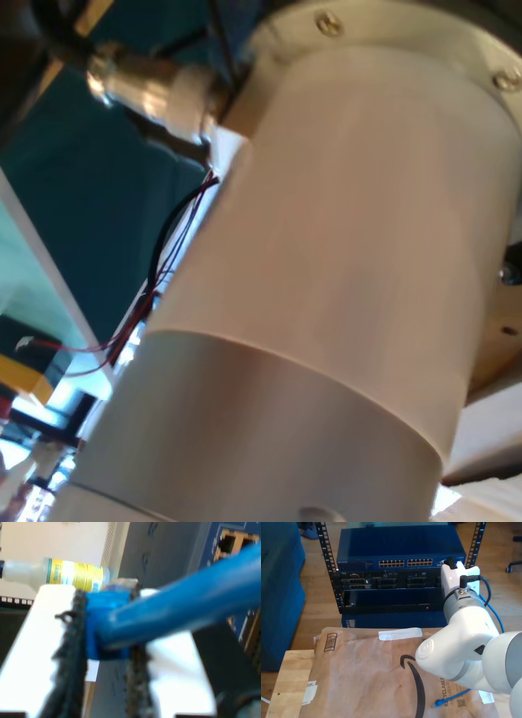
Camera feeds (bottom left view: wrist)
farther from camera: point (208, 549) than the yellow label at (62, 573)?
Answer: nope
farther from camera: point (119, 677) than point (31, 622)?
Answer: yep
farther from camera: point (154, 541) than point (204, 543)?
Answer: yep
